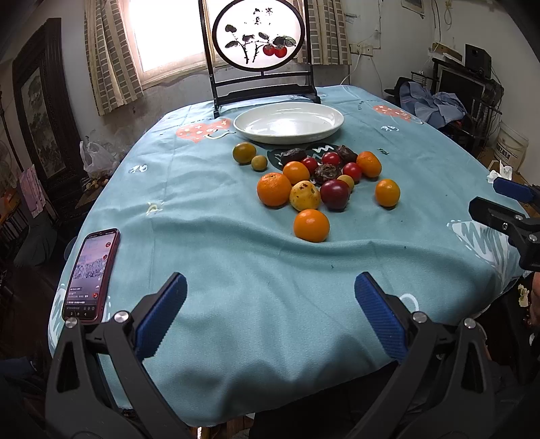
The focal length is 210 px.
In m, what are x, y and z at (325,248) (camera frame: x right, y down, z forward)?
(0.056, 0.035, 0.203)

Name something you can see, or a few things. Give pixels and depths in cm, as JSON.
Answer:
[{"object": "empty white plate", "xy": [256, 135], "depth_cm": 37.3}, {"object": "fruit", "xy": [305, 196], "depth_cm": 24.5}]

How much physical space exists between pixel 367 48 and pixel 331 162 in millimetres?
1404

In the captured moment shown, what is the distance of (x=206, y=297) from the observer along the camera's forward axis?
186 mm

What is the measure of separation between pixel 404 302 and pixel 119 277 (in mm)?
321

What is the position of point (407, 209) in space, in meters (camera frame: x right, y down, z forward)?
(0.191, -0.006, 0.242)

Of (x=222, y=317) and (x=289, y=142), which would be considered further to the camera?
(x=289, y=142)

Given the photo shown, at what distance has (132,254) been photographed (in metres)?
0.235

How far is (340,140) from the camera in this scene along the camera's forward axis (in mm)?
407

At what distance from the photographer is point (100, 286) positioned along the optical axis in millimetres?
180

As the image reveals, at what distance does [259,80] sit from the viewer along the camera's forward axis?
3.669 feet

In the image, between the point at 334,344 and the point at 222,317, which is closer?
the point at 334,344

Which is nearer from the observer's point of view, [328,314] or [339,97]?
[328,314]

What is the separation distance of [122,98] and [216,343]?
4.420ft

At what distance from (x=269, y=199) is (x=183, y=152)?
0.281 meters

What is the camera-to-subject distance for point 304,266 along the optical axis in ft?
0.660

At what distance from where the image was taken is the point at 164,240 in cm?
24.8

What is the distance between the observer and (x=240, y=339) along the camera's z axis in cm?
14.7
